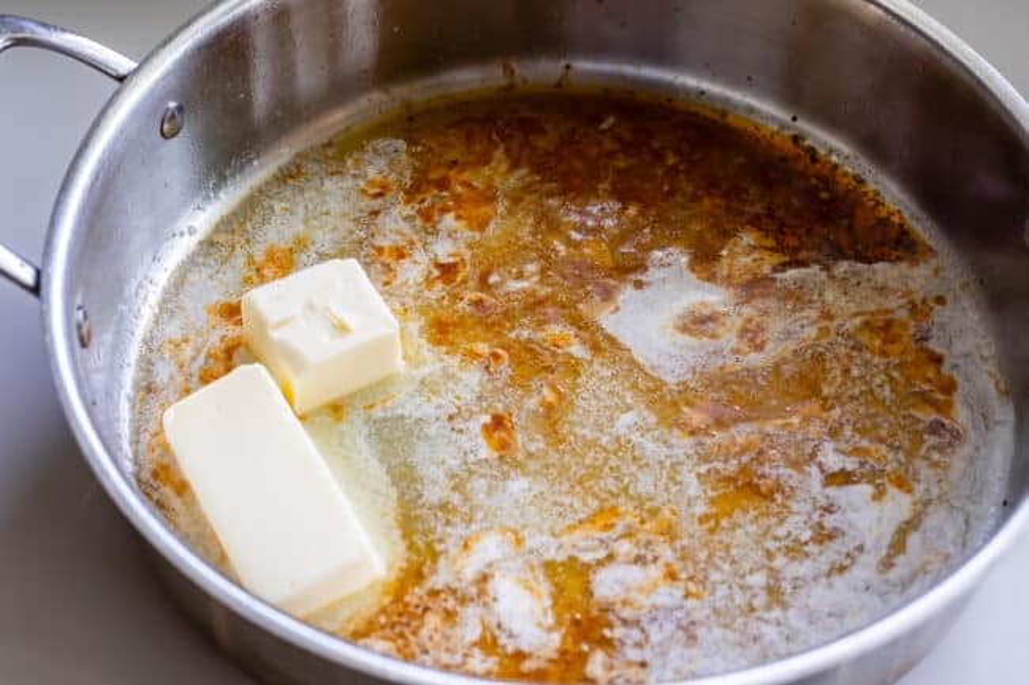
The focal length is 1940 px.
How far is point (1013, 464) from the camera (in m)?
0.642
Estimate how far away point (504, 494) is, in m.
0.616
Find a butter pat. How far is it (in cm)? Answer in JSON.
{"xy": [269, 494], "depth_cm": 58.1}
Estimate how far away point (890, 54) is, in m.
0.715
